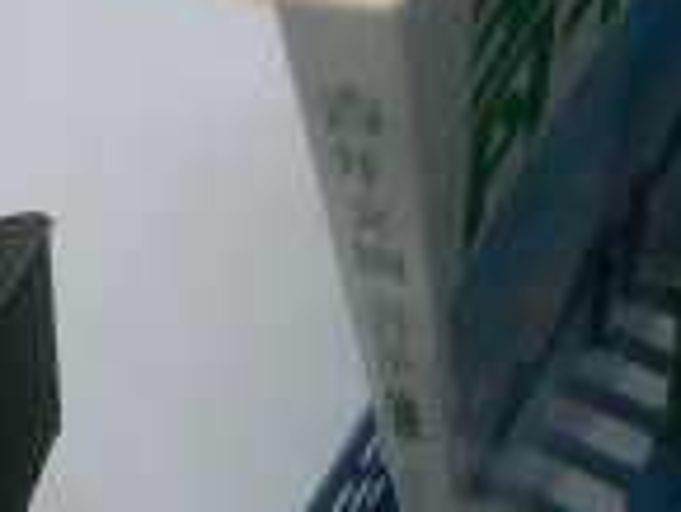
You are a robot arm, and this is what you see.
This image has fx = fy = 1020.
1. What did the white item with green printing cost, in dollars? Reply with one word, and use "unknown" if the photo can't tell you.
Unknown
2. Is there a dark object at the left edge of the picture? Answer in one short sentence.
Yes, a dark object sticks in at the left edge.
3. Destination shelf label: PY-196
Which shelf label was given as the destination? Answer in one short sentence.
The destination shelf label is PY-196.
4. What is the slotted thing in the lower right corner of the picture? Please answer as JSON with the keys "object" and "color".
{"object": "plastic basket or rack with slots", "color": "blue"}
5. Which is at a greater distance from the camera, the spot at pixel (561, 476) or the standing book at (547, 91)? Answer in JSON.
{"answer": "spot at pixel (561, 476)"}
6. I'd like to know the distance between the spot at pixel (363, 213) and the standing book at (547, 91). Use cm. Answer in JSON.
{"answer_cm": 5.3}
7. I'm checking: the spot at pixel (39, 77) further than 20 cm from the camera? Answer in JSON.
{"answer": true}
